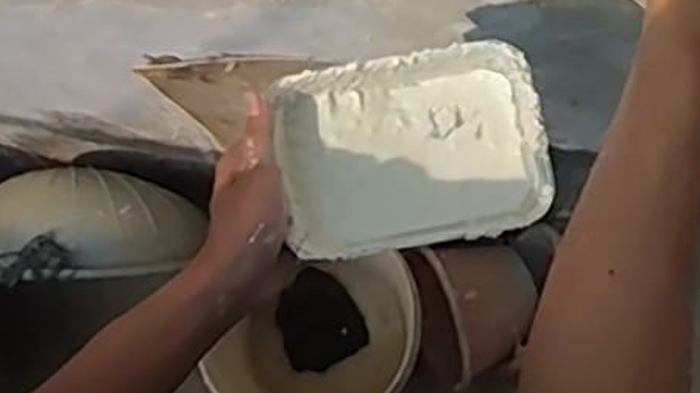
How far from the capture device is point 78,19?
0.947 m

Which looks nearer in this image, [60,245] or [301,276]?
[60,245]

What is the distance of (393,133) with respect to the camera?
0.607 meters

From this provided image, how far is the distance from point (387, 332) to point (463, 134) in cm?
106.6

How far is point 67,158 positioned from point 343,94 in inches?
39.38

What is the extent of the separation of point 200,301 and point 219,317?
20mm

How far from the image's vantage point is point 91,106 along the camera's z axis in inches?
48.54

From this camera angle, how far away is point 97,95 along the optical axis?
1.185 m

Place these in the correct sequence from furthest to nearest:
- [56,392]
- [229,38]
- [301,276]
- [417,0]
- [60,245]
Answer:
1. [301,276]
2. [60,245]
3. [229,38]
4. [417,0]
5. [56,392]

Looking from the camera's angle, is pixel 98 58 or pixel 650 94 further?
pixel 98 58

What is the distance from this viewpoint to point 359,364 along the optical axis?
5.414ft

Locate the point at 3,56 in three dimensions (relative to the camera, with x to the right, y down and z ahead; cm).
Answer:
(-40.0, -16.2, 107.4)

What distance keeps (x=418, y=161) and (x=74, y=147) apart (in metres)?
0.996

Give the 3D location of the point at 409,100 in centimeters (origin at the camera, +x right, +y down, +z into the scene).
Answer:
(4.0, -6.5, 61.1)

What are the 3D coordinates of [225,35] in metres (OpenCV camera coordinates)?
(-0.128, -0.167, 0.941)

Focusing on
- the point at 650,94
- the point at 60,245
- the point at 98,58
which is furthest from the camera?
the point at 60,245

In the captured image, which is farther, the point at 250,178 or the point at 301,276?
the point at 301,276

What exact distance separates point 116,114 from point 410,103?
0.731m

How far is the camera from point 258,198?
55.3 cm

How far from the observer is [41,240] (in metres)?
1.304

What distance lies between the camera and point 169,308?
549 mm

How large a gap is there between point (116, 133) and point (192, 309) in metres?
0.835

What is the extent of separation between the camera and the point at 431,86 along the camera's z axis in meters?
0.612
